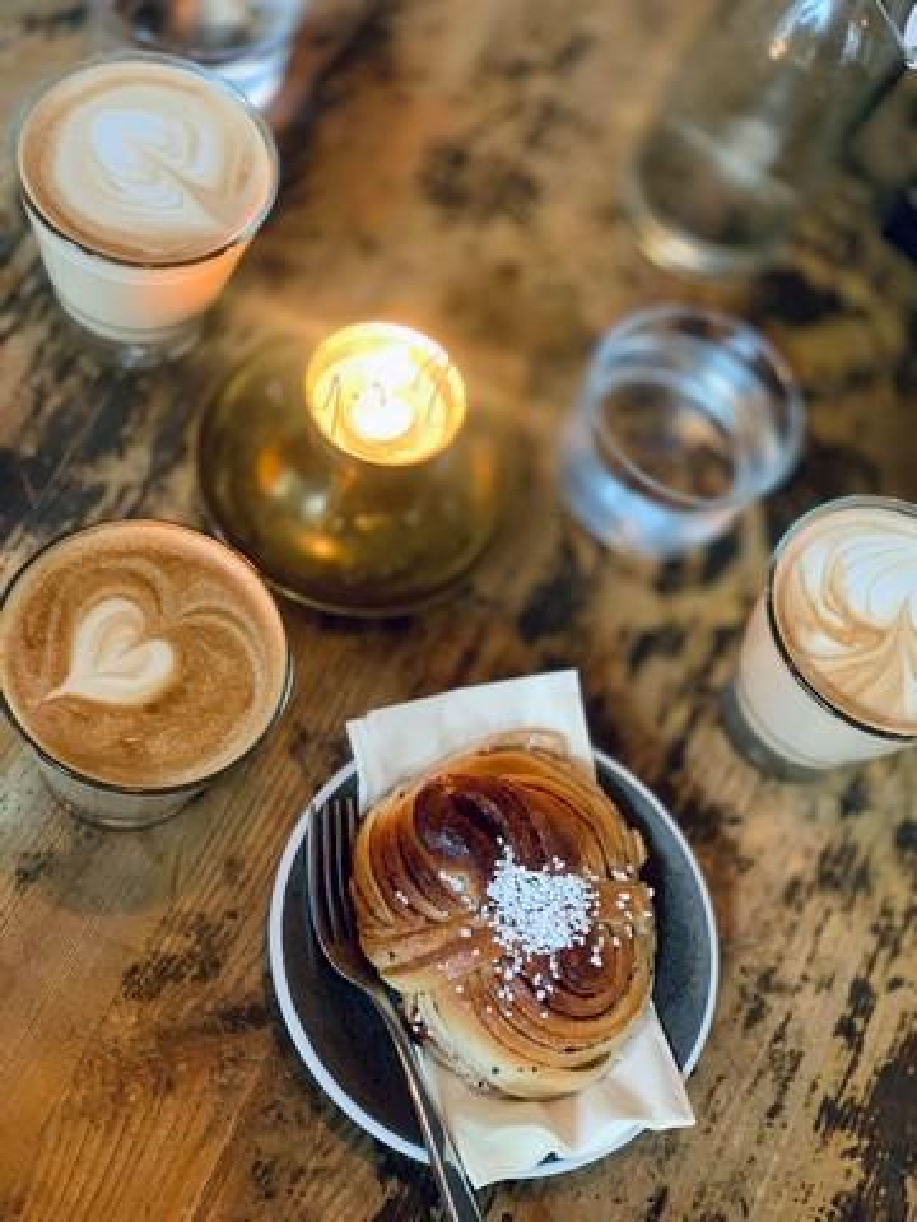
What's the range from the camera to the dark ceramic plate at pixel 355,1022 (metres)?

It's 0.80 metres away.

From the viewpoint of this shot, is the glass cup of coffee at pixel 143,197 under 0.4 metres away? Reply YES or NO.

NO.

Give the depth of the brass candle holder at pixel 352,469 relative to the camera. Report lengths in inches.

It's 34 inches away.

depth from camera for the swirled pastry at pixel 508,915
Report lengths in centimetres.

It's 79 centimetres away.

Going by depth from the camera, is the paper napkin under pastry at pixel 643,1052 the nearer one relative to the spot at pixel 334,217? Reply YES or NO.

YES.

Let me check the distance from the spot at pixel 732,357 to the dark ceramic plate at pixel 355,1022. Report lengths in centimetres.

Estimated: 33 centimetres.

